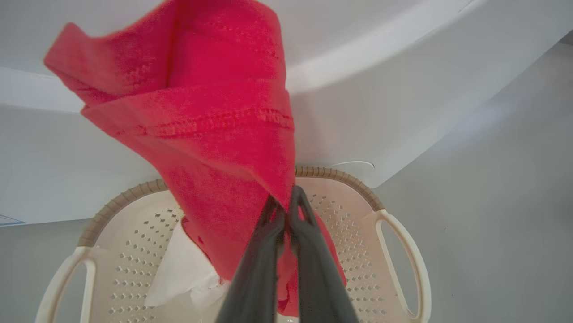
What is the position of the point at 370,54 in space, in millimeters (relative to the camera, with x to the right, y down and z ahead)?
(60, -86, 154)

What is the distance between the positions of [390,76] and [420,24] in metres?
0.043

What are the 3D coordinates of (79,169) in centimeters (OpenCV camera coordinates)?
(-20.2, -0.4, 20.4)

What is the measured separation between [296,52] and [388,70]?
79 millimetres

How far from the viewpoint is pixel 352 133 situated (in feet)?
0.811

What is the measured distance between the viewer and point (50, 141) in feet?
0.551

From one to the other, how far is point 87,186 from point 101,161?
36mm

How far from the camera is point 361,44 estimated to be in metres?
0.145

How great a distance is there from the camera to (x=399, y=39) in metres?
0.147

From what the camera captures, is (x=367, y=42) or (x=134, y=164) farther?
(x=134, y=164)

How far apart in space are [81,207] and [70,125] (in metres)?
0.098

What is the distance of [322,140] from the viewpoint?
0.807 feet

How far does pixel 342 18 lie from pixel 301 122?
0.091m

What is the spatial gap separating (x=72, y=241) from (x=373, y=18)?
1.073ft

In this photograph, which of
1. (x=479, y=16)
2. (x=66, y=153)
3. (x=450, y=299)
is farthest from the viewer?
(x=450, y=299)

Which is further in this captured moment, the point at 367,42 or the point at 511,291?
the point at 511,291

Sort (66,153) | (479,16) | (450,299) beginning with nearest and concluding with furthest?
(479,16)
(66,153)
(450,299)

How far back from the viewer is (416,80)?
0.189 metres

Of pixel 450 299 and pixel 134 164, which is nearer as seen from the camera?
pixel 134 164

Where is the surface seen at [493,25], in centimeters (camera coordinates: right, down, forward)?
(15.1, -10.8, 14.8)

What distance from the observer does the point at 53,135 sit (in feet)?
0.532

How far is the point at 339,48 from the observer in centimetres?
14.4

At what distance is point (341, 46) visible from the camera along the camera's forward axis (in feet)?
0.473
